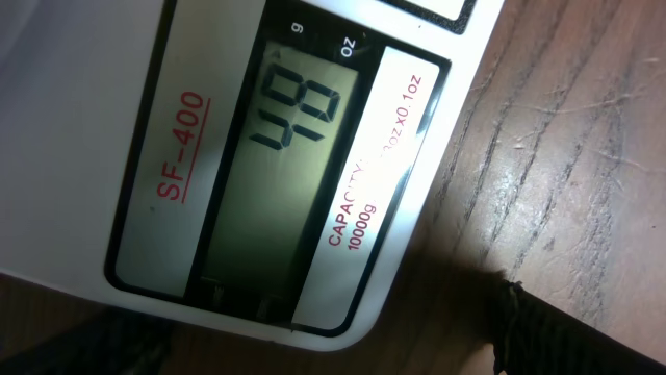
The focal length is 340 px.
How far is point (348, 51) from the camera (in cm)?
6.9
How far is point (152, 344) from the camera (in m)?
0.088
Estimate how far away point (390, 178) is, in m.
0.076
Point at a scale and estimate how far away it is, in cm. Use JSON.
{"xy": [227, 128], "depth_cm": 7.0}
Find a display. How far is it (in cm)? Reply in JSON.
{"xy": [304, 86], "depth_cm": 7.0}
